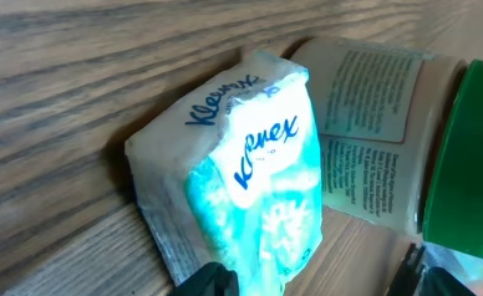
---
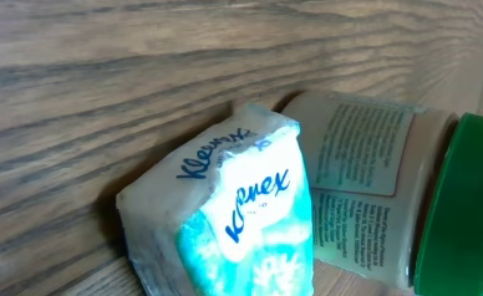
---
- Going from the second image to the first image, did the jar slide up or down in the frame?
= up
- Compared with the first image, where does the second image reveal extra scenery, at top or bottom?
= top
